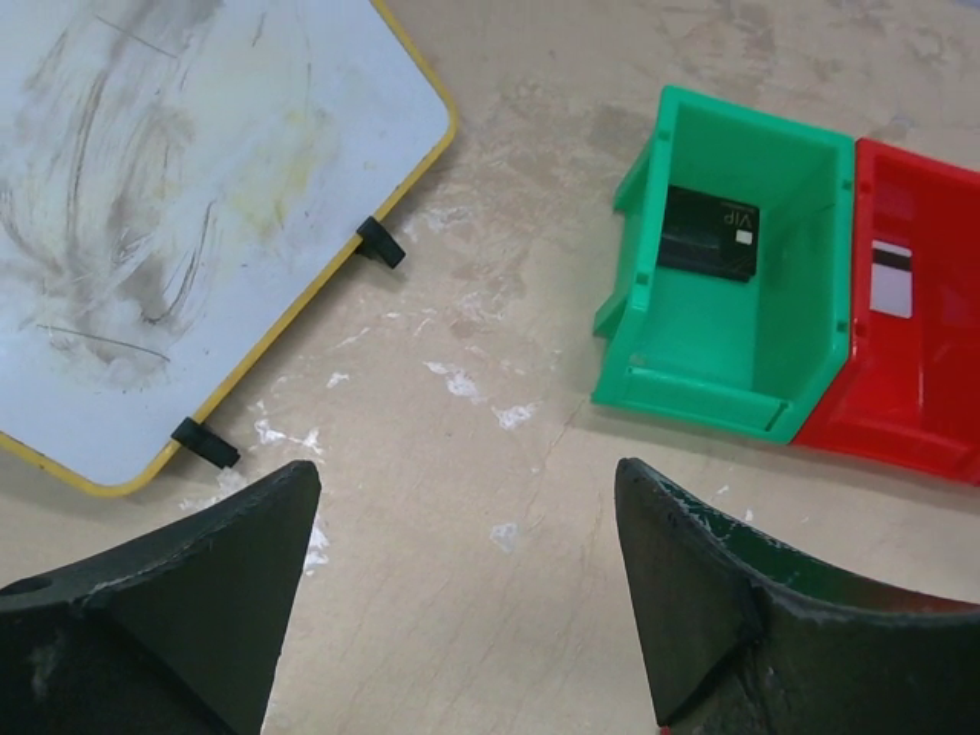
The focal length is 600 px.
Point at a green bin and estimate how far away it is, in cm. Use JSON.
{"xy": [732, 356], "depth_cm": 38.5}
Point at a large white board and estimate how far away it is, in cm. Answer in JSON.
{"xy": [199, 149], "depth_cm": 29.4}
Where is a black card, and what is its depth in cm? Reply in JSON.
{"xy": [709, 236], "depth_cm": 40.1}
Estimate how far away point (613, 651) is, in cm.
33.3
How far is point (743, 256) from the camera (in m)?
0.40
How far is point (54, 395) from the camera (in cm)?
27.2
